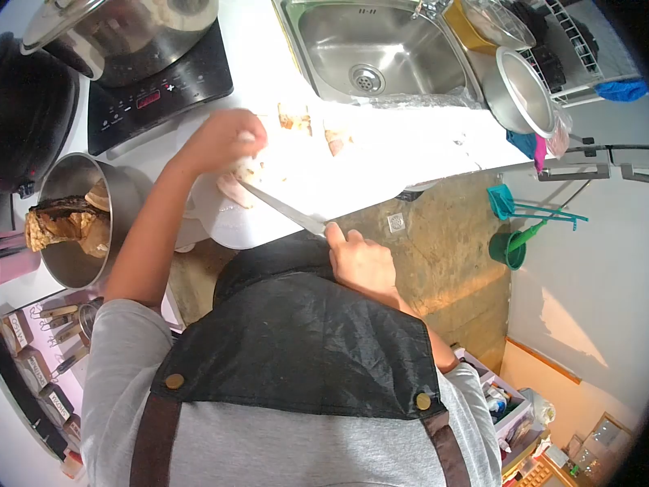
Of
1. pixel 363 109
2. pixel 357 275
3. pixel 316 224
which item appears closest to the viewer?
pixel 357 275

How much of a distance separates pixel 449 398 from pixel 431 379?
0.03 m

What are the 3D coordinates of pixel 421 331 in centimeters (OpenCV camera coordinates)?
(10.3, 9.0, 23.4)

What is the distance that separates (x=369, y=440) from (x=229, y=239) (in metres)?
0.34

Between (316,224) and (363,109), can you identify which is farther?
(363,109)

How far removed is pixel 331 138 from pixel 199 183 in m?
0.23

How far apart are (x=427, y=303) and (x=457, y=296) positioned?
24.7 cm

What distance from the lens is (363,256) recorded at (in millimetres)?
305

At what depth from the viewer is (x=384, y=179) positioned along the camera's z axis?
40.9 centimetres

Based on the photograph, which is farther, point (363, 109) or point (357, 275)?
point (363, 109)

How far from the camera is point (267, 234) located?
1.259ft

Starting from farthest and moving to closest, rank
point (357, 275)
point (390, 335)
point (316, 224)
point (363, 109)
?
point (363, 109) → point (316, 224) → point (357, 275) → point (390, 335)

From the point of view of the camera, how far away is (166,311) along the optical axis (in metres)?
1.08

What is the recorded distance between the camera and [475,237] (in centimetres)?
143.0

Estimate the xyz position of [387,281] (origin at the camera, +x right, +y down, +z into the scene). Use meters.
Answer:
(0.081, 0.048, 0.309)

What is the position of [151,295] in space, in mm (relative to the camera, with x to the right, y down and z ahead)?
(-205, 63, 238)

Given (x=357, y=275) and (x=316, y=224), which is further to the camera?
(x=316, y=224)

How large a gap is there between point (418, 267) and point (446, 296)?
12.34 inches

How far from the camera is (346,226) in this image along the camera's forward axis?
125.5 cm

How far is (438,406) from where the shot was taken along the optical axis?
16.2 cm

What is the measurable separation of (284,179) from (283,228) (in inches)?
3.05

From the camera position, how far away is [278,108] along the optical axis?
0.36 m

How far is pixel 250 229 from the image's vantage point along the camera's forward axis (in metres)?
0.38
